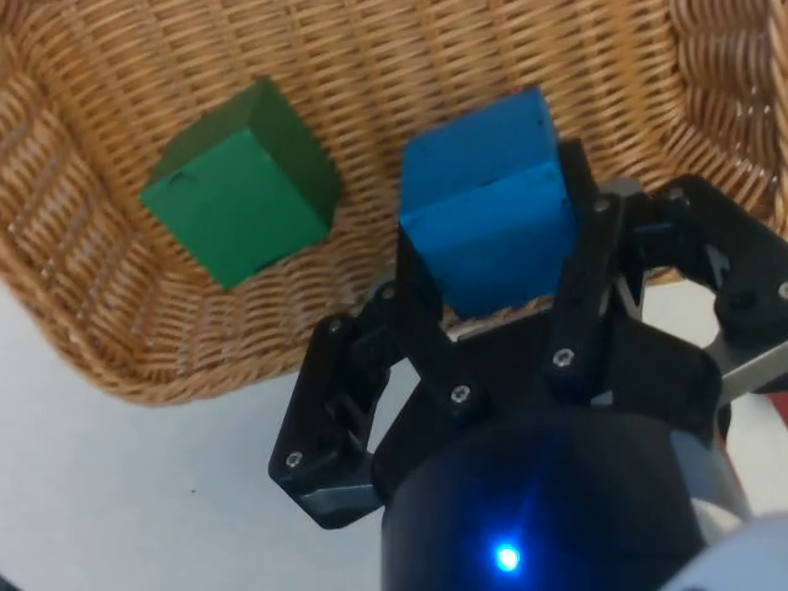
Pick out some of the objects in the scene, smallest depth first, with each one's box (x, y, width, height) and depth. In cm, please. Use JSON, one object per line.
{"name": "green cube", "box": [142, 79, 199, 209], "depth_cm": 26.4}
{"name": "brown wicker basket", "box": [0, 0, 788, 405], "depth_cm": 29.6}

